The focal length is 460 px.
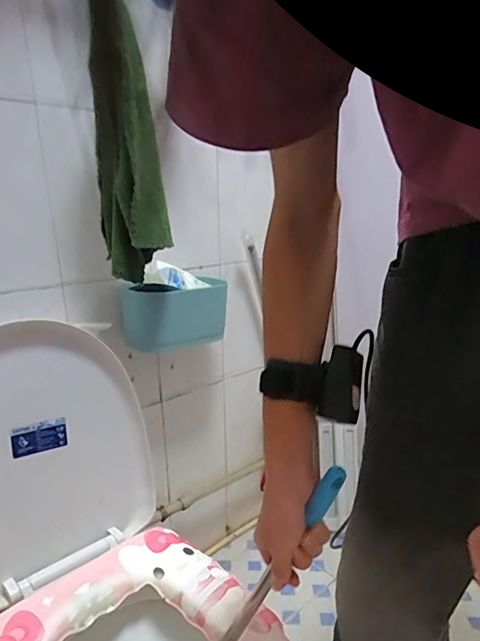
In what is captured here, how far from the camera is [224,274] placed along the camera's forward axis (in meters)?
1.21

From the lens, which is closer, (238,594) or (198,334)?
(238,594)

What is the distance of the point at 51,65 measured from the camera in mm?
855

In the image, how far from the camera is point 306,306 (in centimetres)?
43.5

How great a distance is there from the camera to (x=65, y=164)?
2.874ft

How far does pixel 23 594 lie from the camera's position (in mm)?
625

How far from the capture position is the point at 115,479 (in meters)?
0.78

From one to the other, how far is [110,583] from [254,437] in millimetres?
707

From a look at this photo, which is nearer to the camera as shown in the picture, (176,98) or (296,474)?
(176,98)

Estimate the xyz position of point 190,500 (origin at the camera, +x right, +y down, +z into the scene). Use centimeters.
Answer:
(-13.3, 47.9, 115.4)

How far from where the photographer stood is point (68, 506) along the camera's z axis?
28.39 inches

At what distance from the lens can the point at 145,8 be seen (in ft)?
2.85

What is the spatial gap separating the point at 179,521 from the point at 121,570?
0.45 m

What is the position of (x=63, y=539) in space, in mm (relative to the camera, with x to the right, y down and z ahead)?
(-296, 366, 707)

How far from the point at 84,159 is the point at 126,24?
0.27 metres

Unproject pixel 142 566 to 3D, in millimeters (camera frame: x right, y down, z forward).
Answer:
(-162, 409, 703)

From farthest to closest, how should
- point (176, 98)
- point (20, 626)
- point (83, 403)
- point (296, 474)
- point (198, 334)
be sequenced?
point (198, 334)
point (83, 403)
point (20, 626)
point (296, 474)
point (176, 98)

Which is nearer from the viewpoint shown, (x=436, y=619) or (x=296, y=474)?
(x=296, y=474)

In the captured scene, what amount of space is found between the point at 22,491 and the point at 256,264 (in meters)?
0.77

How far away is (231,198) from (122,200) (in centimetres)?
46.7

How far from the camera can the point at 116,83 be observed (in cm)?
70.5

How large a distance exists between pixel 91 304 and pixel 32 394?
27.4 cm

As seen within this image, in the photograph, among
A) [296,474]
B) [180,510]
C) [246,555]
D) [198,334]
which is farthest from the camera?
[246,555]
